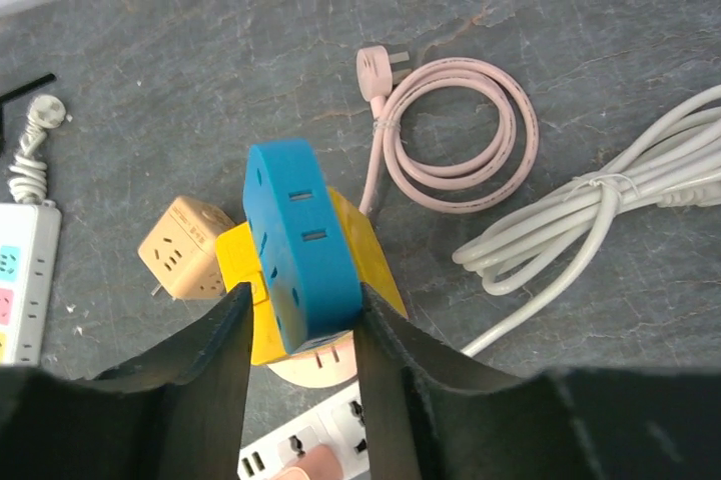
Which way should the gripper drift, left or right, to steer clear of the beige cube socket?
Right.

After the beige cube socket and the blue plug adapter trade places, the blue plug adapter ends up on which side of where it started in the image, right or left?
Left.

